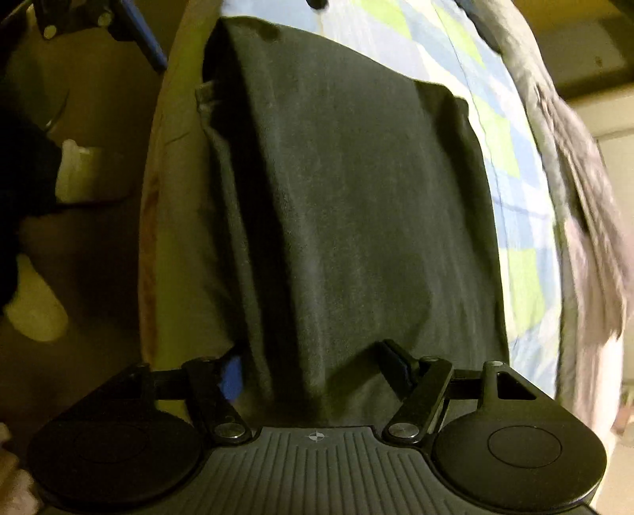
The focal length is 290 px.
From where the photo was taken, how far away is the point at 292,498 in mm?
39

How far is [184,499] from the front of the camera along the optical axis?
0.036 m

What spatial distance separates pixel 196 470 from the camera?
4.4cm

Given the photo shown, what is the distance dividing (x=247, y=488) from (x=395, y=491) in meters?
0.026

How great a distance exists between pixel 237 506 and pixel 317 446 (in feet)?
0.068

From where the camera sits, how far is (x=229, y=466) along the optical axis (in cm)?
4.5

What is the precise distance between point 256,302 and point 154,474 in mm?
80

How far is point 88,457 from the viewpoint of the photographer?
0.119 ft

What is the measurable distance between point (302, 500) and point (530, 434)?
0.050m

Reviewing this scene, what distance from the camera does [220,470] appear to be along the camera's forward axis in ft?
0.145

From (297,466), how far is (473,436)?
37mm

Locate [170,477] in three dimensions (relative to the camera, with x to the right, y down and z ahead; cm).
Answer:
(-2.6, 3.7, 4.0)

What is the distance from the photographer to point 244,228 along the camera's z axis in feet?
0.376

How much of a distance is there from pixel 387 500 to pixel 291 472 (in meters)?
0.018

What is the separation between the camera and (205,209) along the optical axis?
0.391 feet

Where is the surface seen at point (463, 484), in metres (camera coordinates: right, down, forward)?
(0.029, 0.039, 0.039)

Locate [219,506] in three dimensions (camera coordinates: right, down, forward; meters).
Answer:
(-0.015, 0.039, 0.036)

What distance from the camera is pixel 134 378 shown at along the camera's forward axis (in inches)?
2.81
